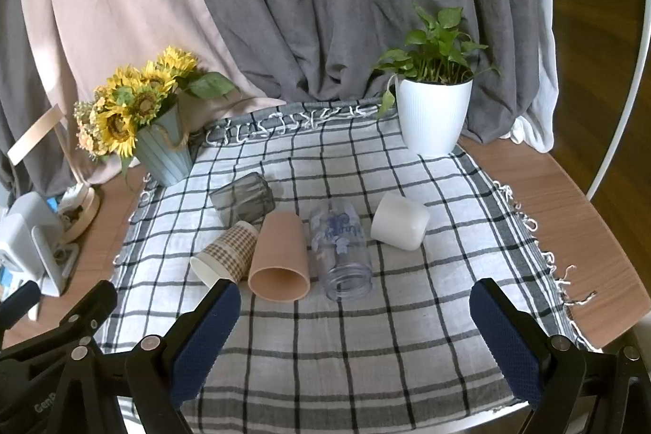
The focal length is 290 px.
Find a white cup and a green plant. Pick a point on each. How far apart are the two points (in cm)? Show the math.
White cup: at (401, 220), depth ~ 36.1 cm
Green plant: at (440, 49), depth ~ 38.6 cm
Gap across the image ~ 26.2 cm
Depth gap = 38.6 - 36.1 = 2.5 cm
Straight-line distance = sqrt(gap across the image**2 + depth gap**2) = sqrt(26.2**2 + 2.5**2) = 26.3 cm
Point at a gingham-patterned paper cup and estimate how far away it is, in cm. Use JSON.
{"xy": [227, 258], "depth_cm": 33.8}
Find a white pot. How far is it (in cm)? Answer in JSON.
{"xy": [432, 111], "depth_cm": 46.2}
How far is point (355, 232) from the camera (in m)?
0.347
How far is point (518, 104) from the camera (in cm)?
49.8
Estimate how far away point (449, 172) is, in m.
0.503
